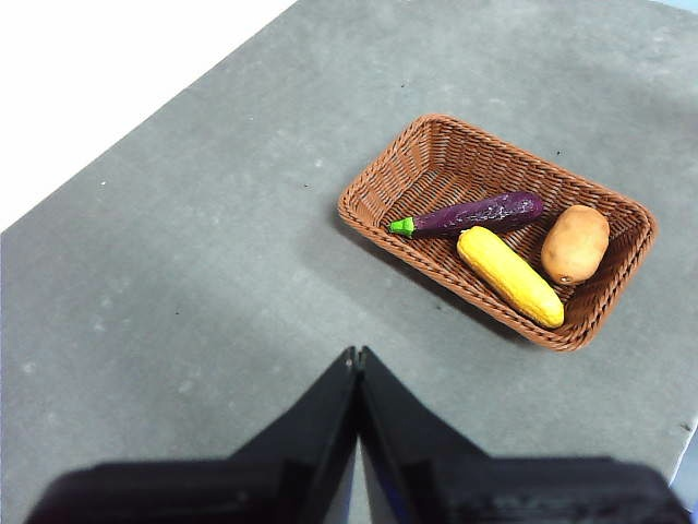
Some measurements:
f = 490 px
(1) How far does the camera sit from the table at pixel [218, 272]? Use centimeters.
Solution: 59.7 centimeters
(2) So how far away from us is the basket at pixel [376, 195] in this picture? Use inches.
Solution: 22.8 inches
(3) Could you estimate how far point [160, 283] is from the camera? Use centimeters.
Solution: 59.7 centimeters
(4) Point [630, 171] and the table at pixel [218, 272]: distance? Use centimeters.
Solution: 52.4 centimeters
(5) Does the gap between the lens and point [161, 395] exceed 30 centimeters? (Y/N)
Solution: Y
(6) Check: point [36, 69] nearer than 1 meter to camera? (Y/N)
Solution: Y
